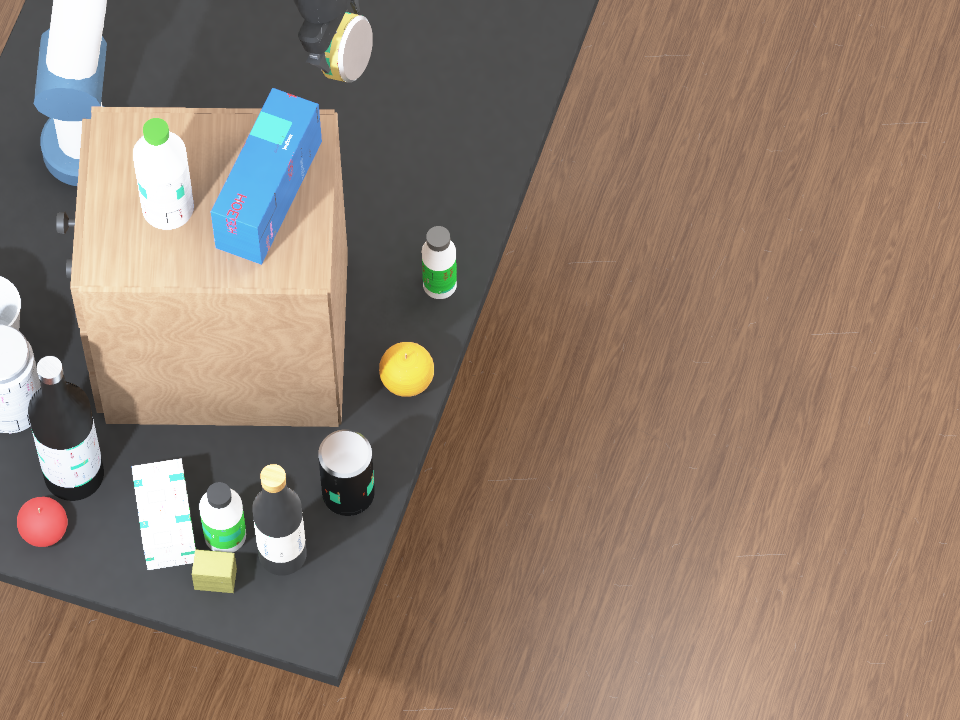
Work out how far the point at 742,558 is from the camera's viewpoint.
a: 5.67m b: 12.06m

a

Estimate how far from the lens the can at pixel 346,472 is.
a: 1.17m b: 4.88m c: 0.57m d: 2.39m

b

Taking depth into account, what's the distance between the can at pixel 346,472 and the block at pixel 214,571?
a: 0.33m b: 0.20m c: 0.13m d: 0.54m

b

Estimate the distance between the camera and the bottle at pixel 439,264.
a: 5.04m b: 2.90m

a

